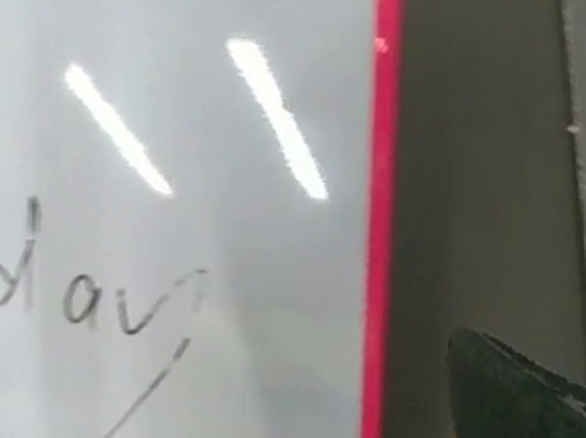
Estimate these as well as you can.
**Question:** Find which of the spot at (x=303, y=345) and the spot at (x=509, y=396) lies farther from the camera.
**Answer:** The spot at (x=303, y=345)

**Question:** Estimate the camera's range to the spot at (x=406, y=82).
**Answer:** 0.398 m

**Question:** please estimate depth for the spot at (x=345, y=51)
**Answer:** 0.206 m

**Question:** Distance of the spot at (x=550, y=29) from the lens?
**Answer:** 0.389 m

